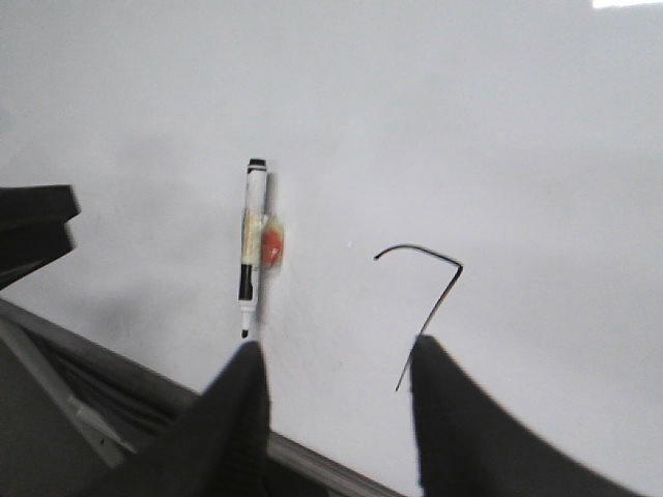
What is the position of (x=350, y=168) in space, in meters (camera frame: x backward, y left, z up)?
(-0.373, -0.011, 0.051)

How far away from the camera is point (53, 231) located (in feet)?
0.955

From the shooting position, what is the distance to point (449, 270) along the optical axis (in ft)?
1.079

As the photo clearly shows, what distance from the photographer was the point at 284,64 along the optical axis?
0.410 metres

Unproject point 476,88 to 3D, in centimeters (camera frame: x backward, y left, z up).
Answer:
(-32.2, -8.9, 9.4)

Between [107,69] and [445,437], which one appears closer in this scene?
[445,437]

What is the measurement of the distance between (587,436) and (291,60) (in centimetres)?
32.9

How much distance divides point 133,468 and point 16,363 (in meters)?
1.166

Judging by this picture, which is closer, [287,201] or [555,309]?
[555,309]

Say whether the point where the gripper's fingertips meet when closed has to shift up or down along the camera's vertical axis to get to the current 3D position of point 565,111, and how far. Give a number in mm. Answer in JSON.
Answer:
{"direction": "up", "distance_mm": 104}

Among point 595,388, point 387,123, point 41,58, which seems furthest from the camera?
point 41,58

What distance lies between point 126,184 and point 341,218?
0.265 m

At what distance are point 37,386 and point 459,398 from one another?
4.005 ft

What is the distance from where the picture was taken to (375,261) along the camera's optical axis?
35.9cm

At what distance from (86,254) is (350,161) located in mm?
344

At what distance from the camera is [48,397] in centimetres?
110.0

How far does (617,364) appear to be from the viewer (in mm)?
275

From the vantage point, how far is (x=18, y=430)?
3.520 feet

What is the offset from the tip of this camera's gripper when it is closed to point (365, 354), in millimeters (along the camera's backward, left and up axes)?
(-243, -20, -51)

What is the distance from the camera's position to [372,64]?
1.196 feet

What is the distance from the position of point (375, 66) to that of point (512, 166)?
124 mm

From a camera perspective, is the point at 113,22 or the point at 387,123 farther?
the point at 113,22

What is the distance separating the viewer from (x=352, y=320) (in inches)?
14.47

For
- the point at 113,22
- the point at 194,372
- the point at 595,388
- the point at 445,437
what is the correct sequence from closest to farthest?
the point at 445,437 < the point at 595,388 < the point at 194,372 < the point at 113,22

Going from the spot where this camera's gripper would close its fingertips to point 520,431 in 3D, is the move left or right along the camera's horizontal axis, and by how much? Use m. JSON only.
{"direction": "right", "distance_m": 0.027}

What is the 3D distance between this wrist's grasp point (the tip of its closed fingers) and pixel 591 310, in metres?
0.218

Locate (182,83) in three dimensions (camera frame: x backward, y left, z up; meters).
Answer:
(-0.477, 0.143, 0.145)
